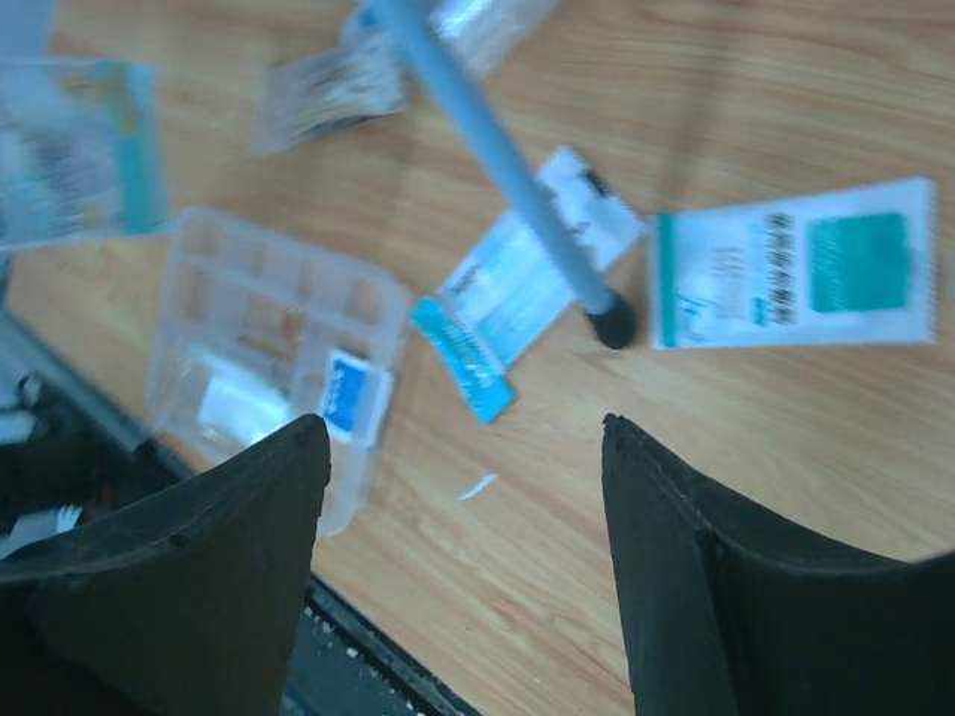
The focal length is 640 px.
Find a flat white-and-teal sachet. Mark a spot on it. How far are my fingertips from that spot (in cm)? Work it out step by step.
Where the fingertips would meet: at (457, 432), depth ≈ 14.9 cm
Flat white-and-teal sachet: at (794, 261), depth ≈ 25.3 cm
Forward = object depth - fingertip depth = 25.3 - 14.9 = 10.4 cm
Right of the fingertips ≈ 12.9 cm
Down from the fingertips ≈ -5.5 cm
Distance = √(forward² + right² + down²) = √(10.4² + 12.9² + (-5.5)²) = 17.5 cm
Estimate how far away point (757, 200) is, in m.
0.261
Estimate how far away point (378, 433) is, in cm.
37.0
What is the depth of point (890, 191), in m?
0.235
